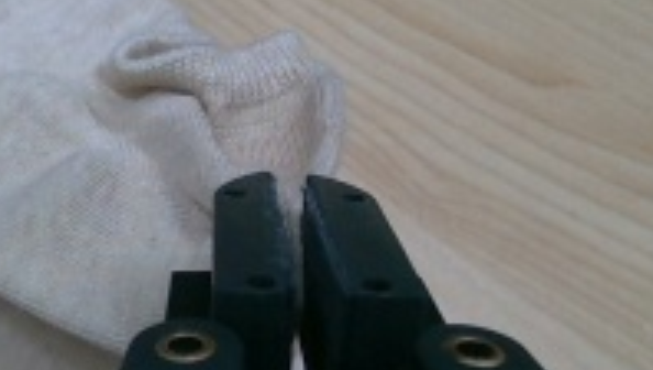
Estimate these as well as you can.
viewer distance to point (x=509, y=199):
8 in.
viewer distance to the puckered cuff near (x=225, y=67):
4 in.
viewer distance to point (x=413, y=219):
7 in.
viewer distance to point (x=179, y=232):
4 in.
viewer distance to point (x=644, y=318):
7 in.
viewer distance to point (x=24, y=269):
4 in.
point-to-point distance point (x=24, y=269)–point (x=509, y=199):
5 in.
